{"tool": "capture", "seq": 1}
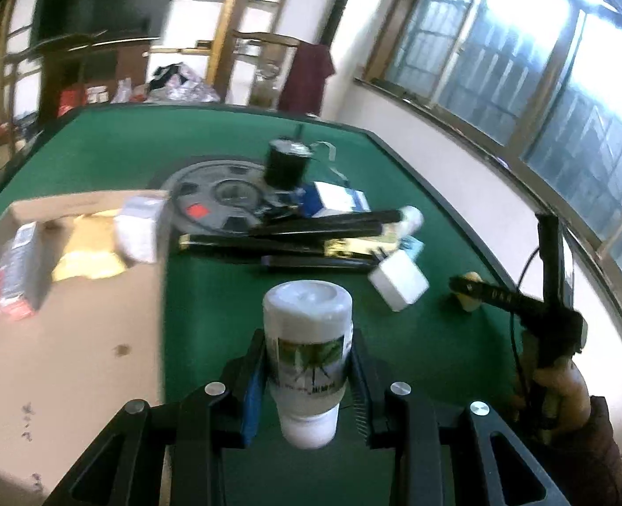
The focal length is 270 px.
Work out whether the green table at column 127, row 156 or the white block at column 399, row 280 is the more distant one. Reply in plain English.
Looking at the green table at column 127, row 156 and the white block at column 399, row 280, the one further back is the green table.

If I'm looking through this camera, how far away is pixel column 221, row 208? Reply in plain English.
Relative to the camera, pixel column 221, row 208 sits at a depth of 0.286m.

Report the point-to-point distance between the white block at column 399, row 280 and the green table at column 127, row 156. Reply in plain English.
The white block at column 399, row 280 and the green table at column 127, row 156 are 0.402m apart.

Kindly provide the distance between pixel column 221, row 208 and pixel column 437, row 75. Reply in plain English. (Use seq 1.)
Pixel column 221, row 208 and pixel column 437, row 75 sit about 1.718m from each other.

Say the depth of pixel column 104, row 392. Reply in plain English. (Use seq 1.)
The photo places pixel column 104, row 392 at a depth of 0.117m.

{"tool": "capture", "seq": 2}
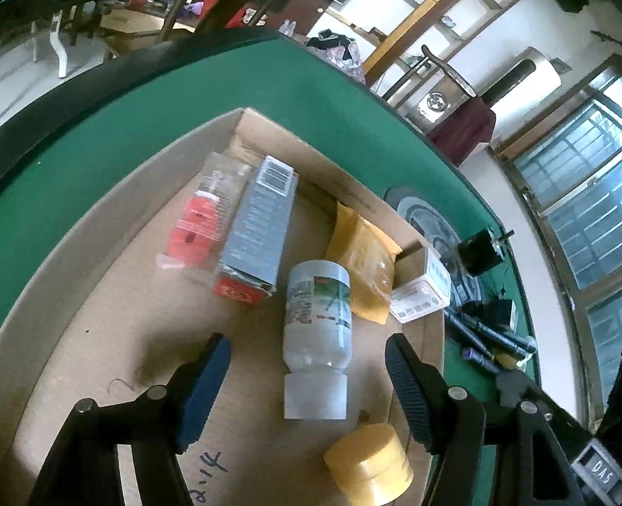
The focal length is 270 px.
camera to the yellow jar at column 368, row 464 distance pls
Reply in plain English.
The camera sees the yellow jar at column 368, row 464 at a depth of 0.087m.

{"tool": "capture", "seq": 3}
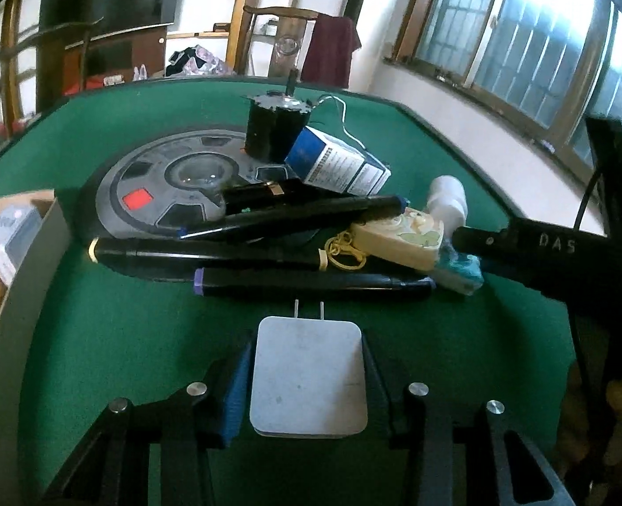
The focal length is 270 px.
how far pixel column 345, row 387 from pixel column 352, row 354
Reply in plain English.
Pixel column 345, row 387 and pixel column 352, row 354 are 0.014m apart.

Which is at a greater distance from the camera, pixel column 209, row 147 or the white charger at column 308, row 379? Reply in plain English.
Seen from the camera, of pixel column 209, row 147 and the white charger at column 308, row 379 the further one is pixel column 209, row 147.

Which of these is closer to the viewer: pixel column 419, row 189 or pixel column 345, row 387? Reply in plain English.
Between pixel column 419, row 189 and pixel column 345, row 387, the one more in the foreground is pixel column 345, row 387.

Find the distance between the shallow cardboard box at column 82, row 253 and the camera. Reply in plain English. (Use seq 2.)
The distance between the lens and the shallow cardboard box at column 82, row 253 is 0.071m.

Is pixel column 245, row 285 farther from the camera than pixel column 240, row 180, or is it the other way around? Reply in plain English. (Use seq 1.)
Of pixel column 245, row 285 and pixel column 240, row 180, the more remote from the camera is pixel column 240, row 180.

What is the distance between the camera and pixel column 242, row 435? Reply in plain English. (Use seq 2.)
Pixel column 242, row 435 appears at a camera distance of 0.092m.

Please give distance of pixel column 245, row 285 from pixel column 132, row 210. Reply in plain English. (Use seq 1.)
As the crow flies, pixel column 245, row 285 to pixel column 132, row 210 is 0.115m.

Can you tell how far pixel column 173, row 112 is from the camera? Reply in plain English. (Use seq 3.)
From where the picture was taken, pixel column 173, row 112 is about 0.294m away.

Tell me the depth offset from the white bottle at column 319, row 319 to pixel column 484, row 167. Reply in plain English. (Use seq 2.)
The depth of pixel column 484, row 167 minus the depth of the white bottle at column 319, row 319 comes out to 1.497m.

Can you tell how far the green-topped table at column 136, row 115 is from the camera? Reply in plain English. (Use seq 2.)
By my estimate, the green-topped table at column 136, row 115 is 0.143m from the camera.

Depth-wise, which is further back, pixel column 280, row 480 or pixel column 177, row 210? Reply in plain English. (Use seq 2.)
Between pixel column 177, row 210 and pixel column 280, row 480, the one that lies farther from the camera is pixel column 177, row 210.

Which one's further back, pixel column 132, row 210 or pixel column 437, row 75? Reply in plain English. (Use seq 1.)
Of pixel column 132, row 210 and pixel column 437, row 75, the camera is farther from pixel column 437, row 75.

